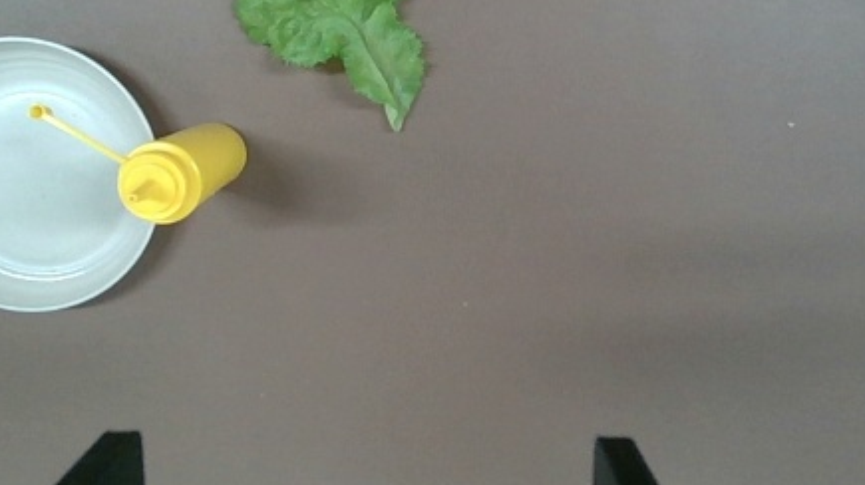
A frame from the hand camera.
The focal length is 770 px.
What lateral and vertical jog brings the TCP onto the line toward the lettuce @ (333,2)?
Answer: 5.2 centimetres left, then 13.6 centimetres up
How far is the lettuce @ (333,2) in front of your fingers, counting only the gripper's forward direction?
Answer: 40.5 centimetres
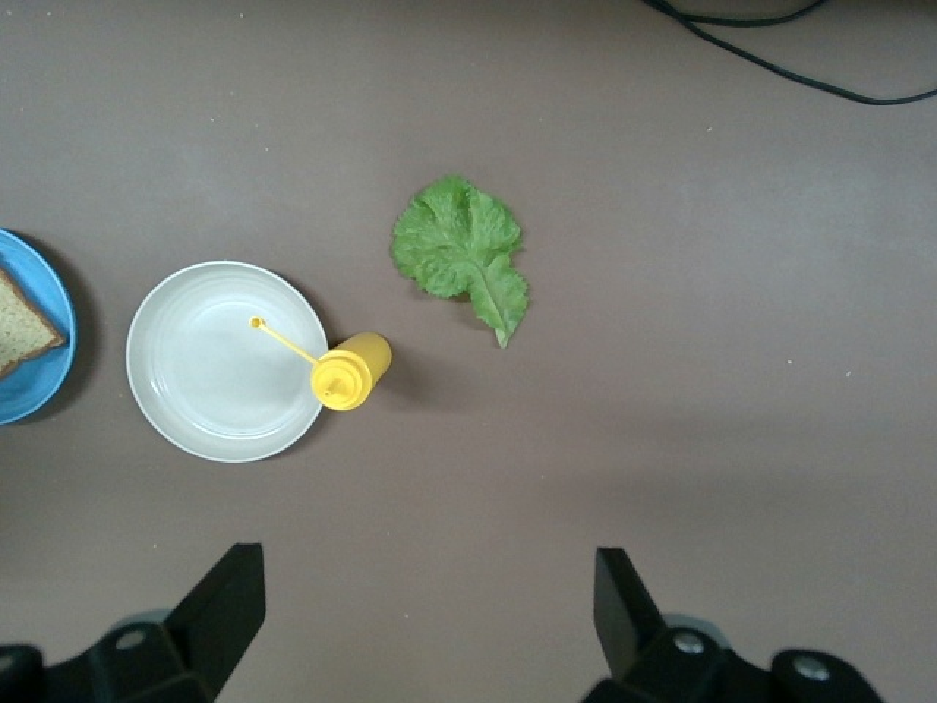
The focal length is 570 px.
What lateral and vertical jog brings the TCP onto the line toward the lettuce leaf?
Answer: 0.5 centimetres right, then 11.1 centimetres up
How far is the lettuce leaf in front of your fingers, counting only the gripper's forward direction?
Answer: 40.1 centimetres
